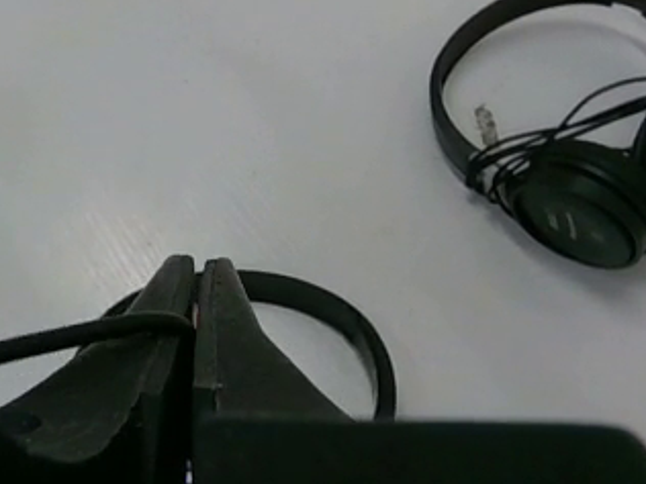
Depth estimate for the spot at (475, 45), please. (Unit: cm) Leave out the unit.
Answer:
49.8
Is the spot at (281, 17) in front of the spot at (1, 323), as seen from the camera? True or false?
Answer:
false
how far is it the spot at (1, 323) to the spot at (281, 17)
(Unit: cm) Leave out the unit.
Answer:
25.3
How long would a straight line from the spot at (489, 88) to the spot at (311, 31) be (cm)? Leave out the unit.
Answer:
11.4
